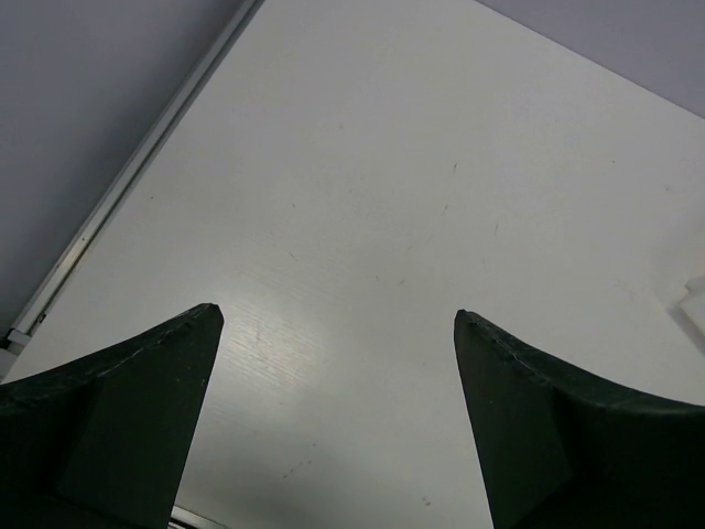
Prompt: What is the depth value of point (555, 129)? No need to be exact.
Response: 22 in

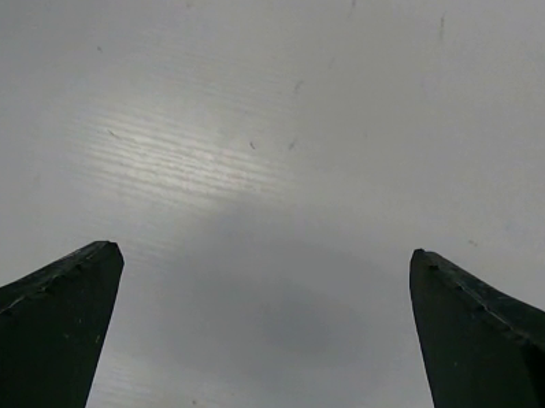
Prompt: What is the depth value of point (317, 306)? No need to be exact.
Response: 14 in

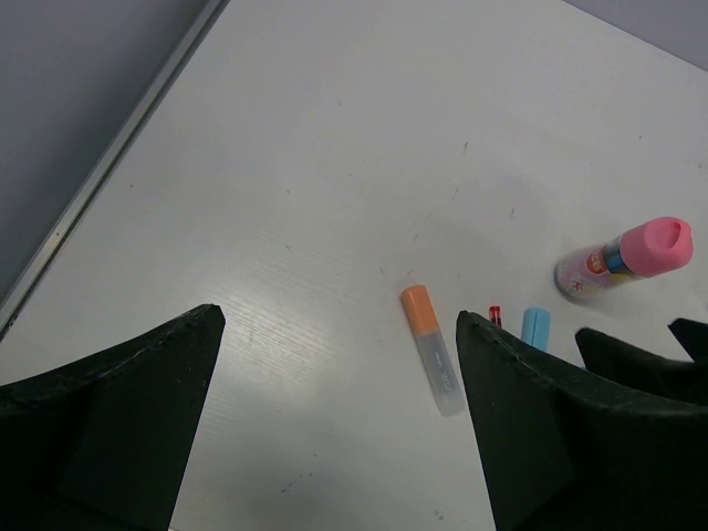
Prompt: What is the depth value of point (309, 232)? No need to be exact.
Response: 16 in

